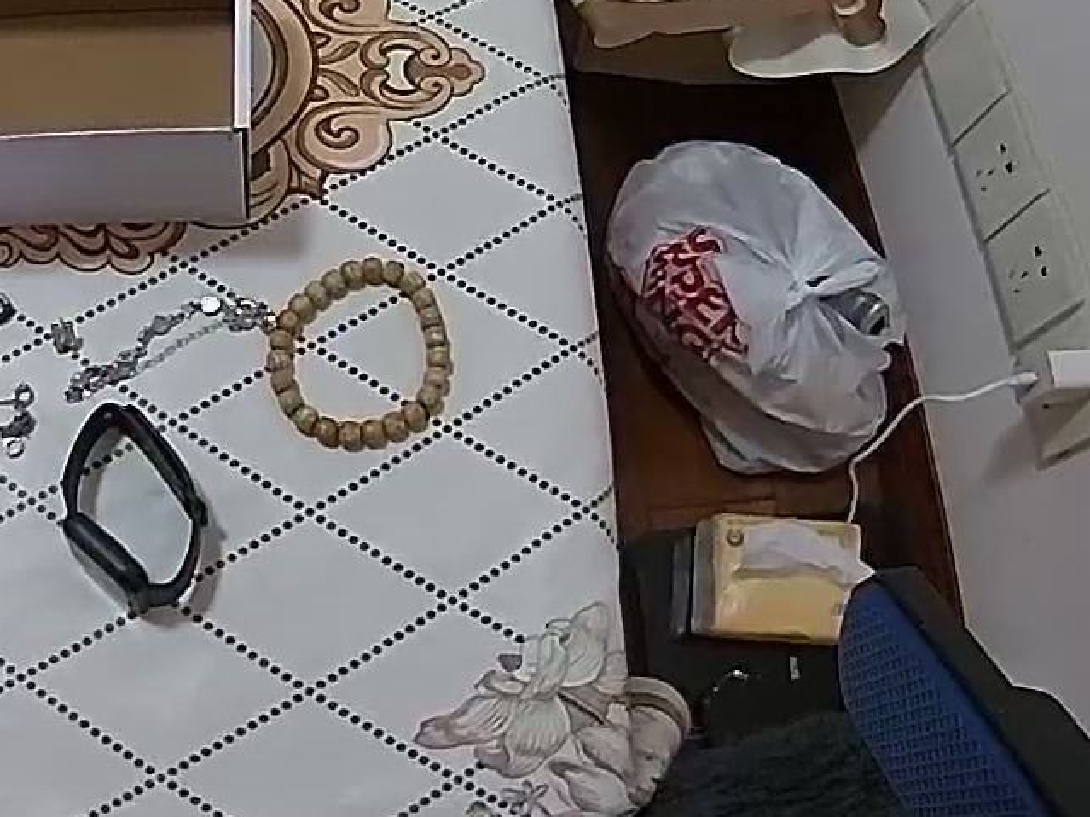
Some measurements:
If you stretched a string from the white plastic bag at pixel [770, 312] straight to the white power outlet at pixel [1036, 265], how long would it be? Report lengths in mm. Roughly 211 millimeters in a straight line.
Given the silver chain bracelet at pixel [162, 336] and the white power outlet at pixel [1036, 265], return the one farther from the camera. I think the white power outlet.
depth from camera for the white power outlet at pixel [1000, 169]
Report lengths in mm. 715 millimeters.
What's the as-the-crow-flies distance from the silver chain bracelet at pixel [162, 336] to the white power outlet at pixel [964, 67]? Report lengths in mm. Approximately 677 millimeters.
